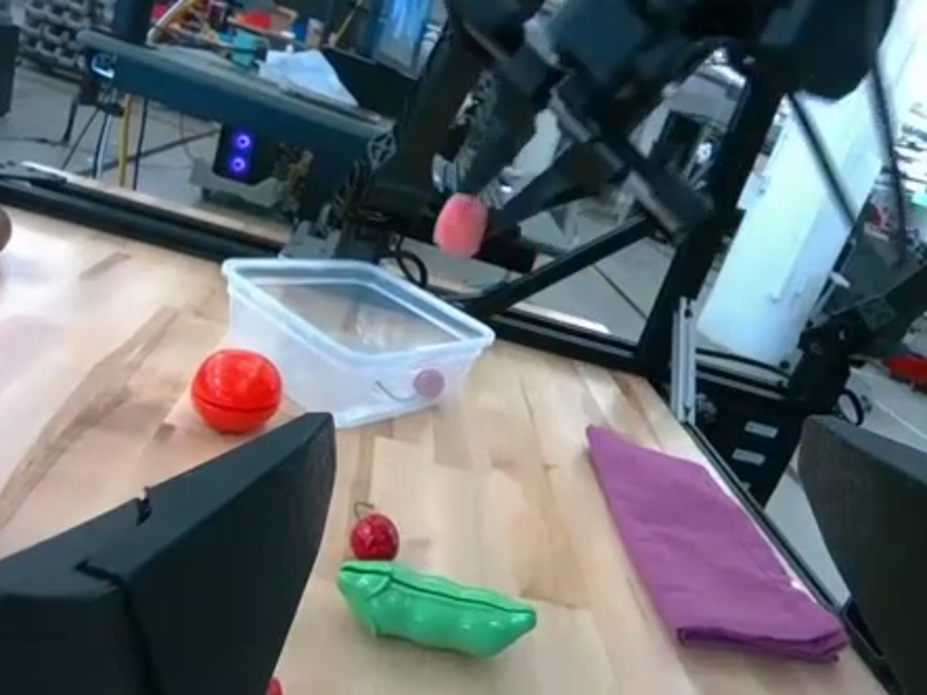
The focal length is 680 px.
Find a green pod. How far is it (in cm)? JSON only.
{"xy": [409, 603], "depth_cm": 31.6}
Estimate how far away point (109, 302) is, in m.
0.57
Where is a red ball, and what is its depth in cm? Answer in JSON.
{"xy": [237, 382], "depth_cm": 43.1}
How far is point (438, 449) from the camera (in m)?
0.52
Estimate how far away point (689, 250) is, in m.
0.78
